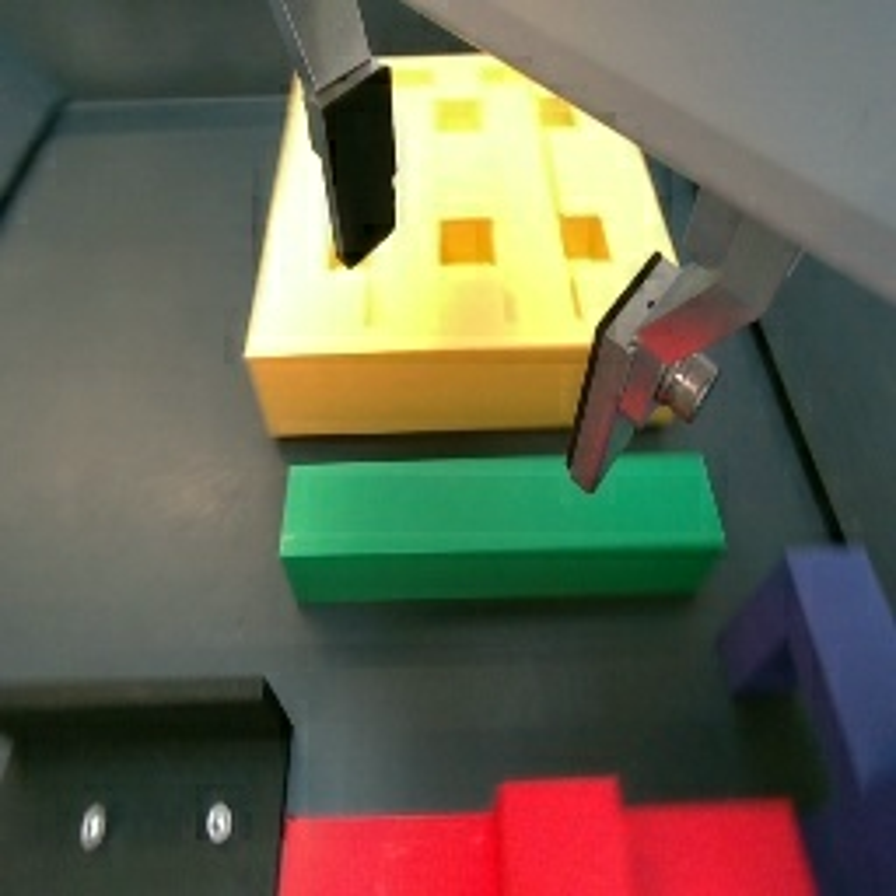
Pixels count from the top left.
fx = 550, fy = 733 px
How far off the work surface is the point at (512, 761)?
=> Relative to the work surface, the height of the point at (512, 761) is 0 mm.
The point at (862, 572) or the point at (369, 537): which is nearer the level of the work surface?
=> Of the point at (862, 572) and the point at (369, 537), the point at (369, 537) is lower.
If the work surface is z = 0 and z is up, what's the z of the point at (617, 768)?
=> Relative to the work surface, the height of the point at (617, 768) is 0 mm.
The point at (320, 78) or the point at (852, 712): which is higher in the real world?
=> The one that's higher is the point at (320, 78).
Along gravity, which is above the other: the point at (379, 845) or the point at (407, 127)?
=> The one that's higher is the point at (379, 845).
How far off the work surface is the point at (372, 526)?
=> Measured up from the work surface, the point at (372, 526) is at 37 mm.
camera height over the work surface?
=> The lens's height over the work surface is 251 mm.
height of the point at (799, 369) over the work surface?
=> Measured up from the work surface, the point at (799, 369) is at 16 mm.
